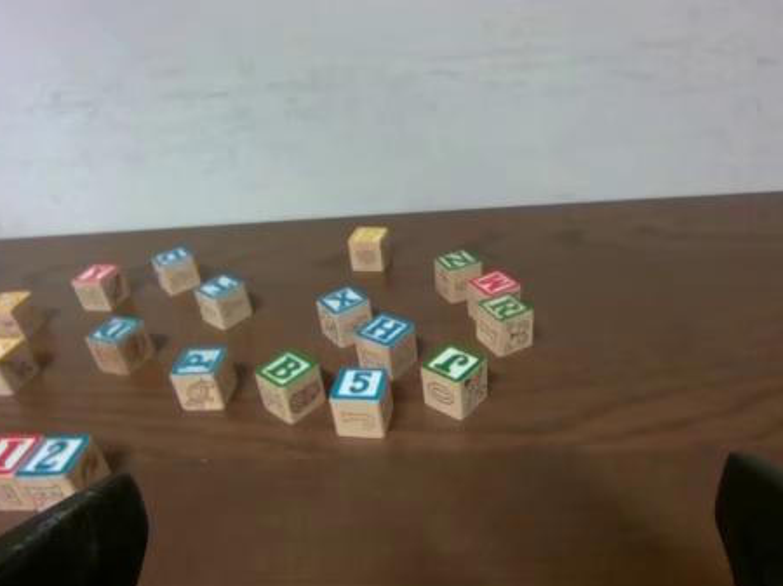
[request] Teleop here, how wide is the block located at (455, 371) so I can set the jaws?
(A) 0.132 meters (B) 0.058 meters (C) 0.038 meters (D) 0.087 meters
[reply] C
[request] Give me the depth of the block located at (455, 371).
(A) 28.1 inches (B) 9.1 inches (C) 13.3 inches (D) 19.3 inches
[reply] C
